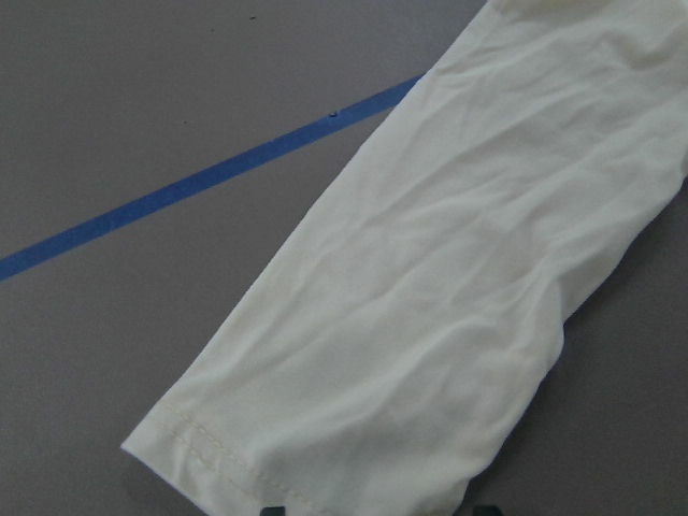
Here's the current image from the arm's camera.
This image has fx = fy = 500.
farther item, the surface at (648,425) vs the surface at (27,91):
The surface at (27,91)
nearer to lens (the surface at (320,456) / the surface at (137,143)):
The surface at (320,456)
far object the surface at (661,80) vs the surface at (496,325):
The surface at (661,80)
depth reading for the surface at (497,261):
18.9 centimeters
